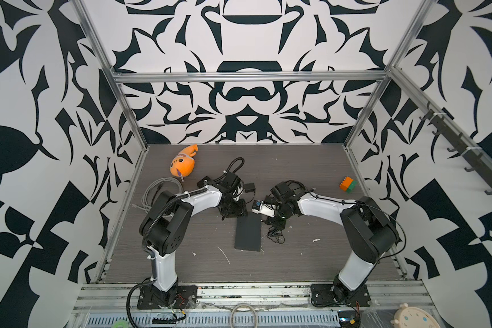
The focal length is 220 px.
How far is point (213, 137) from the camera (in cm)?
126.1
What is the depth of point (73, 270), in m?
0.735
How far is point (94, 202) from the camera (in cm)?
86.1
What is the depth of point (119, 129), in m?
1.051
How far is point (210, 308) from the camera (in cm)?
73.2
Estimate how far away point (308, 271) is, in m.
0.814
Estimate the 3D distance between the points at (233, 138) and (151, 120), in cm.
46.0
